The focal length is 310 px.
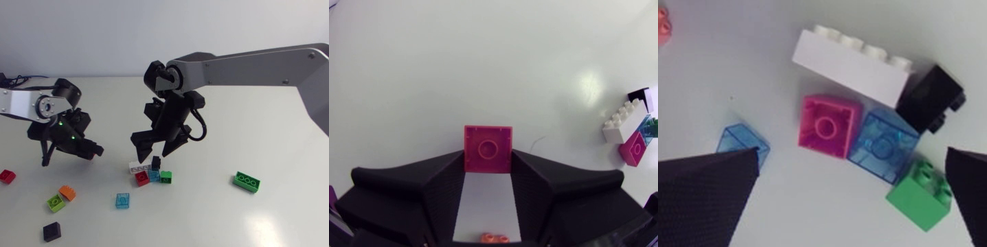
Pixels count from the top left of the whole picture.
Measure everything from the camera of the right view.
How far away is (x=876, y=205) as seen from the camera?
199 mm

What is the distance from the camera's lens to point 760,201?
0.797 feet

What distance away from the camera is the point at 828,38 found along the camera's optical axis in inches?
6.43

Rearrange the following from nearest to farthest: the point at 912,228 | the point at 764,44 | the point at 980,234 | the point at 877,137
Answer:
1. the point at 980,234
2. the point at 877,137
3. the point at 912,228
4. the point at 764,44

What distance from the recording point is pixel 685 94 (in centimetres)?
26.0

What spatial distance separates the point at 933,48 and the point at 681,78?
0.215 metres

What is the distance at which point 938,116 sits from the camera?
14.2 centimetres

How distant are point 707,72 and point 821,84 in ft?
0.348

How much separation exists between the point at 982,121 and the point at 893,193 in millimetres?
66

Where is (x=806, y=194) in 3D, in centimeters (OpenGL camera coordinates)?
(-1.2, -5.2, -22.2)

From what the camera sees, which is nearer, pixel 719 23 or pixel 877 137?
pixel 877 137

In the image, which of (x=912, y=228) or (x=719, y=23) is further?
(x=719, y=23)

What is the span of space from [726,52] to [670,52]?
0.076 meters

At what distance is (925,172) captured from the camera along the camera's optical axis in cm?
16.0

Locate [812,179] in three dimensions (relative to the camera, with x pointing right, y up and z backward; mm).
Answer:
(-7, -40, -216)

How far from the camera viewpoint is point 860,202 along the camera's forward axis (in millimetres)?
204

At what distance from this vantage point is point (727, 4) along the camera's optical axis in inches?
8.76
